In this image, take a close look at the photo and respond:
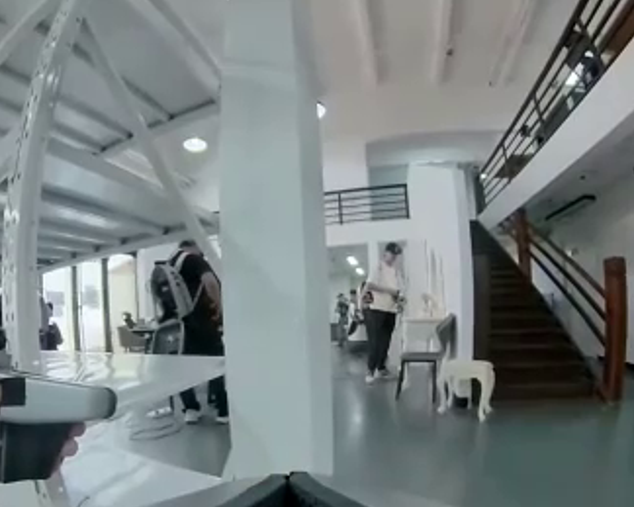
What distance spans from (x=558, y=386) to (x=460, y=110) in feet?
18.208

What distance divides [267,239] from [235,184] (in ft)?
0.549

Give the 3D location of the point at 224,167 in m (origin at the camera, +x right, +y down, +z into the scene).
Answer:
(-0.230, -0.223, 0.736)

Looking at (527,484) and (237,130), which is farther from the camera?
(527,484)

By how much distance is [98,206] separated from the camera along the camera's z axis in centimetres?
65.0

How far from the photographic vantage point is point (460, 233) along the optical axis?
2397 mm

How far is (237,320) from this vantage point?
2.163 feet

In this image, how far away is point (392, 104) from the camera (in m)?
6.107

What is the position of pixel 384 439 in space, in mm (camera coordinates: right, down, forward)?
(487, 1251, 1738)

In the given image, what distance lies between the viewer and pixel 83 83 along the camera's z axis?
2.313ft

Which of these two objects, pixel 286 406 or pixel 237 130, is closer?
pixel 286 406

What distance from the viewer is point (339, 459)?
1518 millimetres

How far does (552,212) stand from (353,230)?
11.294 feet

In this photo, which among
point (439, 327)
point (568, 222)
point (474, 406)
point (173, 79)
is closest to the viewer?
point (173, 79)

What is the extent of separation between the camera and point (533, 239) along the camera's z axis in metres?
3.768

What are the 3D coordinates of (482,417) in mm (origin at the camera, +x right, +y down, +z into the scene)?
(1285, 1179, 1849)

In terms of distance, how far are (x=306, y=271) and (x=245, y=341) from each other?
8.51 inches

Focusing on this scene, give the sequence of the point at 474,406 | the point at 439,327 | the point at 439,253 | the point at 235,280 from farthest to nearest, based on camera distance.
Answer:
1. the point at 439,253
2. the point at 439,327
3. the point at 474,406
4. the point at 235,280

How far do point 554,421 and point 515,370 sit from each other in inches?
31.55

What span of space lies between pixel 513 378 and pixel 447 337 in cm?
82.7

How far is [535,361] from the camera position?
8.100 feet

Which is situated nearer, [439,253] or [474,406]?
[474,406]

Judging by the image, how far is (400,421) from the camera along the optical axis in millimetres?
1995
